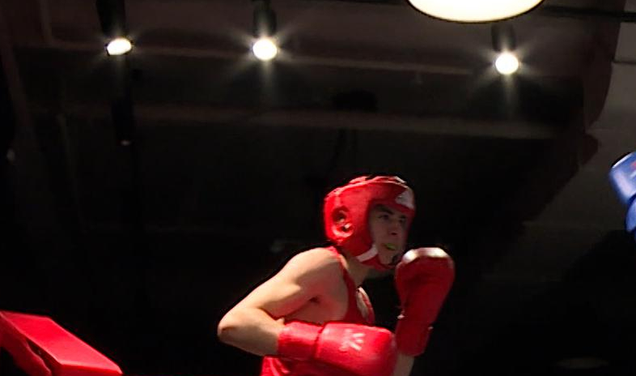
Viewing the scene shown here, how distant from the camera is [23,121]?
5.94 metres

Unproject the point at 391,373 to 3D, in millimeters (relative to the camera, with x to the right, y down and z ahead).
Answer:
(131, 331, 2198)

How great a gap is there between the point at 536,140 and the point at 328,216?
14.3 feet

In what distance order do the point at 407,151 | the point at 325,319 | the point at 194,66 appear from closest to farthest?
1. the point at 325,319
2. the point at 194,66
3. the point at 407,151

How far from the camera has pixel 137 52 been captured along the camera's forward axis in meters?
5.24

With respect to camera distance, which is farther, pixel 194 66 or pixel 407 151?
pixel 407 151

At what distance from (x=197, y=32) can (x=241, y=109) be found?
691 mm

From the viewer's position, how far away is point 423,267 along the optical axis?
237cm

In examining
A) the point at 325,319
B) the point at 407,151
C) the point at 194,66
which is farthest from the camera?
the point at 407,151

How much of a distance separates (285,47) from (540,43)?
44.5 inches

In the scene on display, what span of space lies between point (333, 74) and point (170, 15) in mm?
994

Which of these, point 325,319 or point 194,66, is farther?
point 194,66

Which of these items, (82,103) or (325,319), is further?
(82,103)

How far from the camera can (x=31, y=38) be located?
16.9 ft

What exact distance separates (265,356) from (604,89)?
322 centimetres

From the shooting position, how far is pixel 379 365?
6.81 feet

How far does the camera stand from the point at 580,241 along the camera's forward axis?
7312 millimetres

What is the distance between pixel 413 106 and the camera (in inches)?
245

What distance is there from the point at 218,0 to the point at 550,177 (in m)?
2.16

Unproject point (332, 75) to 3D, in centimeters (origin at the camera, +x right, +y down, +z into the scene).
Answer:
(7, -53, 590)

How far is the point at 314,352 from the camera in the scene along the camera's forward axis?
6.87 ft

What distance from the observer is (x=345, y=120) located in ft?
19.7

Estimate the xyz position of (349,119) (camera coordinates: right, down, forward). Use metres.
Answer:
(0.15, -0.33, 6.01)
